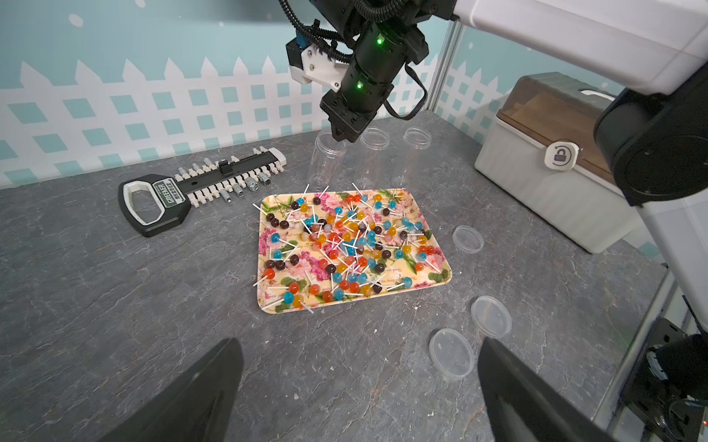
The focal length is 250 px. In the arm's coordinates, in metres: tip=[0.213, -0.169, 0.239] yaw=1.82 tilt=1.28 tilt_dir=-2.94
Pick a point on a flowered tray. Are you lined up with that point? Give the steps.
Flowered tray: at (429, 273)
Where the gripper would land if it went straight down: (324, 439)
Error right in the picture ≈ 0.153 m
Error up in the picture ≈ 0.198 m
Picture right, in the arm's axes = (cos(yaw), sin(yaw)) = (cos(1.82), sin(1.82)) = (-0.247, 0.969)
Picture up, in the arm's axes = (-sin(yaw), cos(yaw)) = (-0.969, -0.247)
Move = error right × picture right + error up × picture up = 0.153 × (-0.247, 0.969) + 0.198 × (-0.969, -0.247) = (-0.230, 0.099) m
Goal = tip + move = (0.213, -0.169) + (-0.230, 0.099) = (-0.017, -0.070) m
Distance to move = √((-0.230)² + 0.099²) = 0.250 m
Lined up (within 0.02 m)? 0.250 ≥ 0.02, so no
